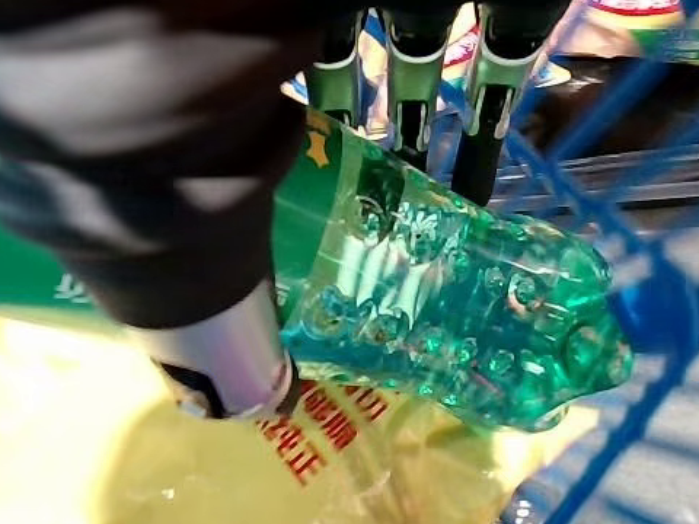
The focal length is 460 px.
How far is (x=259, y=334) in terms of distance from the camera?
0.249 ft

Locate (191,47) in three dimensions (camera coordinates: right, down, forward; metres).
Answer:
(-0.015, -0.020, 0.043)

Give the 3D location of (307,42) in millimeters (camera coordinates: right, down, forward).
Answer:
(-5, -27, 56)

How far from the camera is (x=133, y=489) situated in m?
0.144

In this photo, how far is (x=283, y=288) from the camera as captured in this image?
0.101m

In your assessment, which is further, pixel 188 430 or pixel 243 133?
pixel 188 430

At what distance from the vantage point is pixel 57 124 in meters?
0.045

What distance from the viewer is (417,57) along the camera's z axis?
133mm

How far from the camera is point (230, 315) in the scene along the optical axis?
73 mm

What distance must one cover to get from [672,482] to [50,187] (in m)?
0.289

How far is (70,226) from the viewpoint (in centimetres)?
5.4

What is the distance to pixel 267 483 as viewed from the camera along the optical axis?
14.4 centimetres

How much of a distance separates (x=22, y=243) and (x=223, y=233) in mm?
41

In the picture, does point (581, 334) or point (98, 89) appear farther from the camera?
point (581, 334)

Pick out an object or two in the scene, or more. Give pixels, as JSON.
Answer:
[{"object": "bottle", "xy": [462, 306]}]

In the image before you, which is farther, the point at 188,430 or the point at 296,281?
the point at 188,430

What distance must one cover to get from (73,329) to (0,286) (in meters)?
0.017

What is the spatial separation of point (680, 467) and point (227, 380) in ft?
0.835
